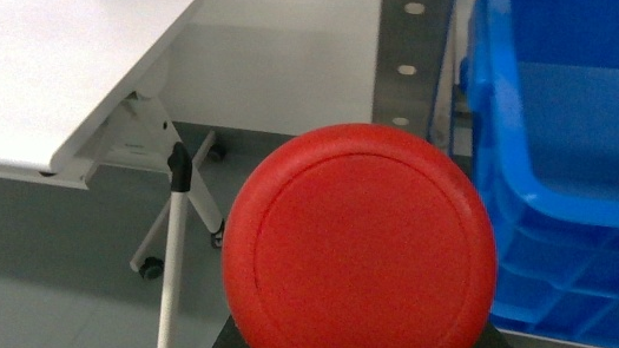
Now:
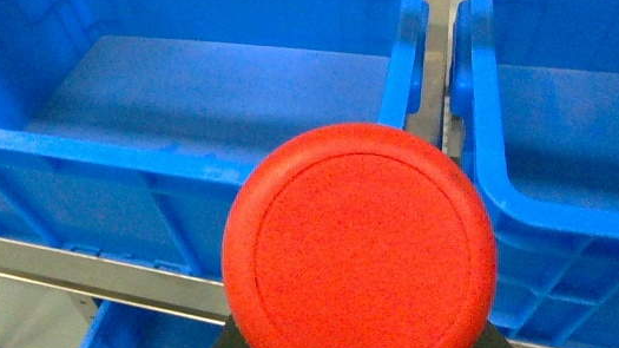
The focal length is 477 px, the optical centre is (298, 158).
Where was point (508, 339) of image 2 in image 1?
[522, 334]
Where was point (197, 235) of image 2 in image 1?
hidden
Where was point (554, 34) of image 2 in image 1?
[565, 31]
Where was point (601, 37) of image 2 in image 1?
[612, 34]
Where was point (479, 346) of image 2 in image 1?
on the gripper
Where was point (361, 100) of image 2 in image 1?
hidden
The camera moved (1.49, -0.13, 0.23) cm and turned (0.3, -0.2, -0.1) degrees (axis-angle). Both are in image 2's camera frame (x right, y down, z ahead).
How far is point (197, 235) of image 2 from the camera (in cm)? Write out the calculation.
Same point in image 1: hidden, so can't triangulate
Depth by eye ≈ 32.7 cm
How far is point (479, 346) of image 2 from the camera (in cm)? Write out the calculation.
Same point in image 1: it moves with the camera, so can't triangulate
Depth by eye ≈ 7.2 cm
